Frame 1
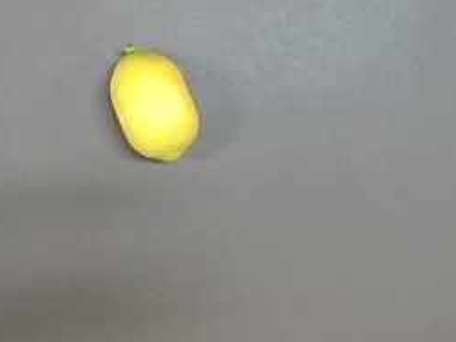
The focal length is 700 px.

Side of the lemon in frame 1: left.
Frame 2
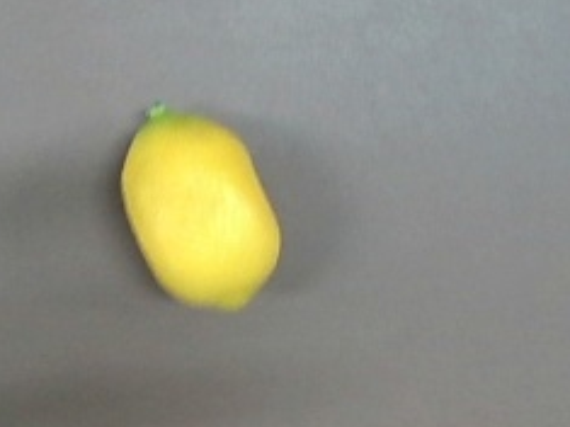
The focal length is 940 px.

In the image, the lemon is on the left.
